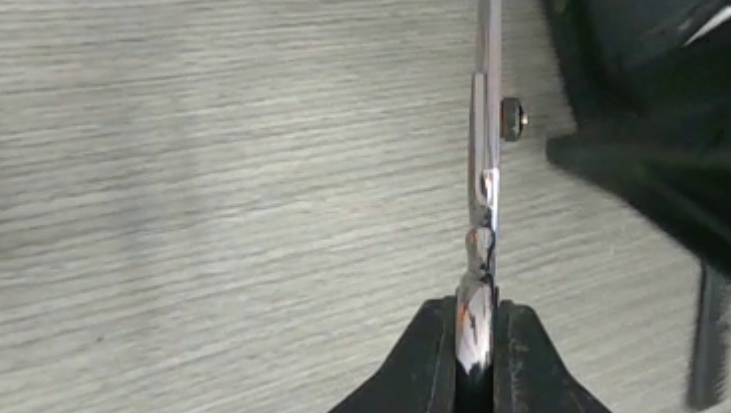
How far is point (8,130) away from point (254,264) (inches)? roughly 2.9 inches
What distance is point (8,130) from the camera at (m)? Roughly 0.225 meters.
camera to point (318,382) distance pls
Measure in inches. 10.9 inches from the camera.
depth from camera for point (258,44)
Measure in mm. Depth: 250 millimeters.
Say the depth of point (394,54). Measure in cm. Approximately 27.1 centimeters.
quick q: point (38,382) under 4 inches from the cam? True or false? false
